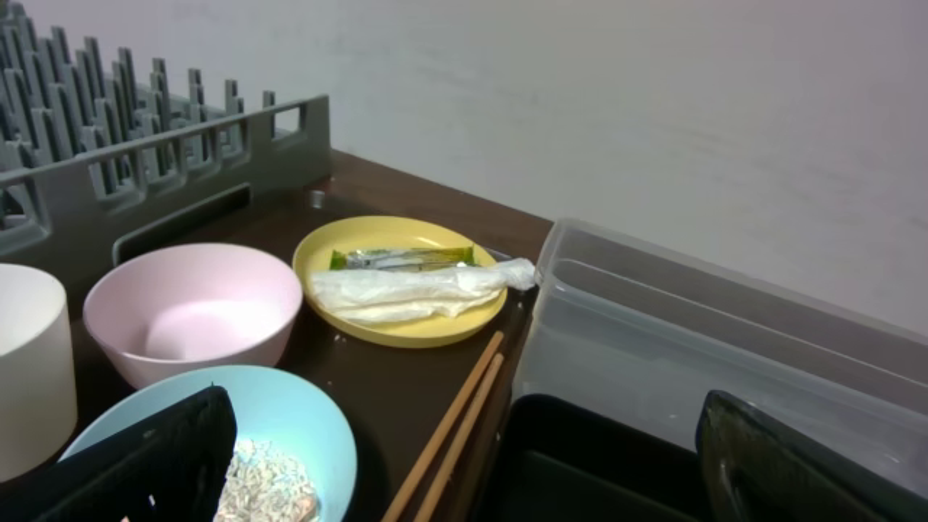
Question: Which of the image's two halves, right or left, should you print if you want the part of the light blue dish at pixel (287,413) out of the print?
Answer: right

Question: If something struck the light blue dish at pixel (287,413) on its left as seen in the photo, would the light blue dish at pixel (287,413) move toward the middle or the edge of the frame?
Answer: the middle

